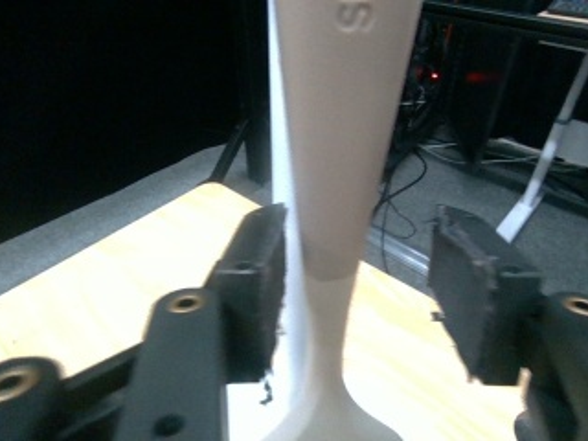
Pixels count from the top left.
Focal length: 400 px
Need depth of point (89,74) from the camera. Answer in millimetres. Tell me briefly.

Point (89,74) lies at roughly 1307 millimetres from the camera.

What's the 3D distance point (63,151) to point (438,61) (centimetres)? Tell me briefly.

Going straight from point (63,151) to point (438,61) covers 156.6 centimetres.

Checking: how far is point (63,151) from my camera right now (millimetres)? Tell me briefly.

The distance between the lens and point (63,151) is 1356 millimetres.

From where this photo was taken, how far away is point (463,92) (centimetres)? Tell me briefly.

Point (463,92) sits 179.6 centimetres from the camera.

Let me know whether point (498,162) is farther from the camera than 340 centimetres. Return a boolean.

False

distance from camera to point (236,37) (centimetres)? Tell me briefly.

From the lens, point (236,37) is about 139.3 centimetres away.

